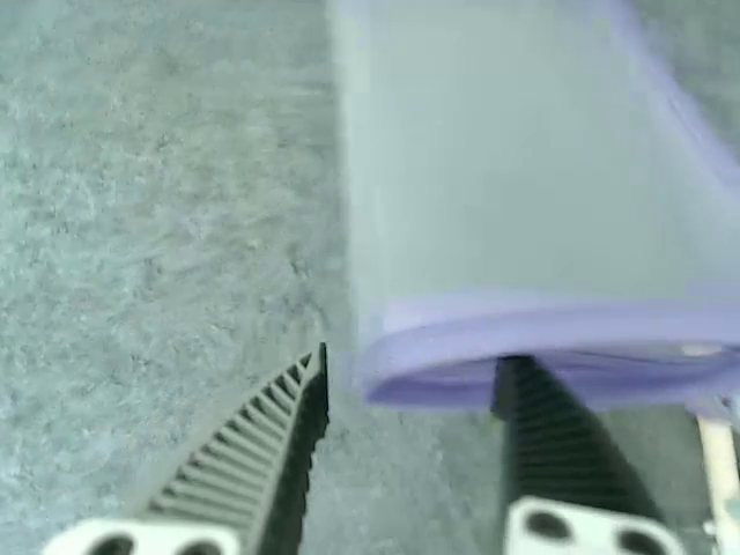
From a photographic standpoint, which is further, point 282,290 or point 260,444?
point 282,290

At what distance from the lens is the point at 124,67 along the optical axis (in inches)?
9.89

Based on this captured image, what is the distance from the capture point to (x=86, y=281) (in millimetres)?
249

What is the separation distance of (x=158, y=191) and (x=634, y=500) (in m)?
0.235

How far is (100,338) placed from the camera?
0.249 m

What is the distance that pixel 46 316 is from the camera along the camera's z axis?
0.816 feet

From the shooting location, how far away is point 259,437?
94 millimetres

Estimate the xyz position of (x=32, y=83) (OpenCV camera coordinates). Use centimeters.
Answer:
(-16.1, -9.3, 25.1)

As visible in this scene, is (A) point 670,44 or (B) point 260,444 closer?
(B) point 260,444

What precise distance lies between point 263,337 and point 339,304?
0.040m

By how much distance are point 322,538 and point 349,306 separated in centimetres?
11.0

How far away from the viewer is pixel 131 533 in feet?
0.232

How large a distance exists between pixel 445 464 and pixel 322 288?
0.102 meters

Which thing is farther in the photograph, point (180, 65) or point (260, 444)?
point (180, 65)

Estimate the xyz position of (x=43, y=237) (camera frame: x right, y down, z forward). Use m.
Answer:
(-0.154, -0.019, 0.249)

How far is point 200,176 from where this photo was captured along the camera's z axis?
0.821ft

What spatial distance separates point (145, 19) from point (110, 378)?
17.3 centimetres

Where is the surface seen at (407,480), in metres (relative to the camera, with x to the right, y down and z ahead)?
(0.019, 0.096, 0.248)

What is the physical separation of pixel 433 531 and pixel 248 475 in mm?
191

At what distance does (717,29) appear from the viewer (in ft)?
0.828

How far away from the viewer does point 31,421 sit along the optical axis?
0.248m
